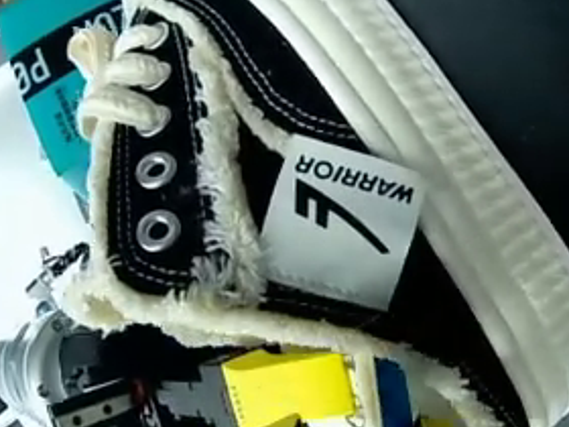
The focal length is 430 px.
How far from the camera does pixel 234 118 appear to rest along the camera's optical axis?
117 millimetres

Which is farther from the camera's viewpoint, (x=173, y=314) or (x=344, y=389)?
(x=344, y=389)

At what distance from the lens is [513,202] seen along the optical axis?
105 millimetres

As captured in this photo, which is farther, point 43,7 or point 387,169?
point 43,7

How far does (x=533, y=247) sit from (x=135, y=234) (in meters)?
0.104

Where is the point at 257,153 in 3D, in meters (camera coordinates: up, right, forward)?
(0.016, -0.008, 0.114)

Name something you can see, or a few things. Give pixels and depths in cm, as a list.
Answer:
- insole (389,425): 10.5 cm

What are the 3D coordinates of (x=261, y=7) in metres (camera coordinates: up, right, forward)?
(0.061, -0.009, 0.117)

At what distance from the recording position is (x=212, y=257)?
0.101 m

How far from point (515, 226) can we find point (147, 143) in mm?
105

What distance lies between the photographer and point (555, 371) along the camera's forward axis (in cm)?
9.4

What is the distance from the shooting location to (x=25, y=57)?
363mm

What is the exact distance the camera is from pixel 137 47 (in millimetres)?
132

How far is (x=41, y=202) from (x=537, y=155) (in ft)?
9.667

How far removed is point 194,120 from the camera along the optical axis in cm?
11.9

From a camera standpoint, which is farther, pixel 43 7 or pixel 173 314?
pixel 43 7

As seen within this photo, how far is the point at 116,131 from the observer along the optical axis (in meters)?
0.119

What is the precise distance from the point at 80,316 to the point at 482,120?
0.416 feet
